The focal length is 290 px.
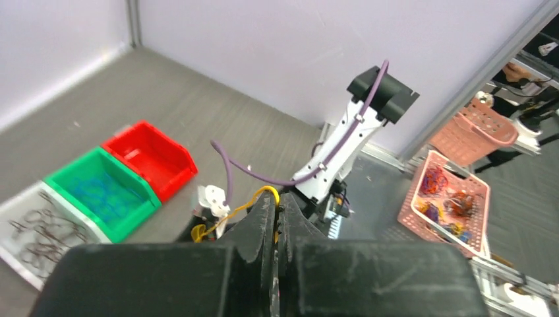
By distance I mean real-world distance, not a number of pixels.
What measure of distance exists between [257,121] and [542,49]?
110.6 centimetres

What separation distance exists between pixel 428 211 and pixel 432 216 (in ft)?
0.056

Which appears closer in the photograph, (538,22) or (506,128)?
(538,22)

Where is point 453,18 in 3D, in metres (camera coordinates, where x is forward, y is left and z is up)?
(0.662, -0.408, 0.333)

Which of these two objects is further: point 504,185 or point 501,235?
point 504,185

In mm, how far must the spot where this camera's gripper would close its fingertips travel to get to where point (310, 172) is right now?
322

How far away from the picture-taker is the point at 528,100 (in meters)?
1.177

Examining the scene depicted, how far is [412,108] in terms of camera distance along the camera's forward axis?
85.2 centimetres

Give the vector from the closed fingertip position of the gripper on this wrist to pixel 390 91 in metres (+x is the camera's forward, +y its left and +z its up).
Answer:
(0.295, -0.177, 0.125)

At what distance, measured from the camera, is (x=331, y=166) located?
18.20 inches

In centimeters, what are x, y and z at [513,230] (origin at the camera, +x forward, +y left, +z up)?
(213.4, -177.6, -52.8)

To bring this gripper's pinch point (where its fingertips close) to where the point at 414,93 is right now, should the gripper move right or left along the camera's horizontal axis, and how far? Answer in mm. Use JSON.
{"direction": "right", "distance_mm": 221}

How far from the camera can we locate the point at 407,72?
30.86 inches

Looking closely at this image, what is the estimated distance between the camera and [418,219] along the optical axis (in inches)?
30.07

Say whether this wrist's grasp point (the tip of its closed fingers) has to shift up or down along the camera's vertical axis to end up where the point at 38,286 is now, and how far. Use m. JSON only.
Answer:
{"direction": "down", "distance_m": 0.186}

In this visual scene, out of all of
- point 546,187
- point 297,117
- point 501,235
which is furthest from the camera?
point 546,187

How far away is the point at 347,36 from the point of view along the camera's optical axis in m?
0.772

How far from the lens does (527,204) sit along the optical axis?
237.1 cm

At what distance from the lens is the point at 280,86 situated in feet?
3.111

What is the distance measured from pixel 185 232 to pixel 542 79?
4.456 feet

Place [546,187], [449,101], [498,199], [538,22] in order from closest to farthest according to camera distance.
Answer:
[538,22] → [449,101] → [498,199] → [546,187]

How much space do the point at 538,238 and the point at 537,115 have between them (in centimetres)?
154.2

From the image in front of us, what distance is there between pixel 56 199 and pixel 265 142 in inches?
20.70

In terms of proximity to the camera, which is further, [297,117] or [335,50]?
[297,117]

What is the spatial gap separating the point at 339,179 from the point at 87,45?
806mm

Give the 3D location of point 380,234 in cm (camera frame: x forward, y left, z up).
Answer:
(77.9, -27.8, -20.4)

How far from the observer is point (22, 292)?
494 millimetres
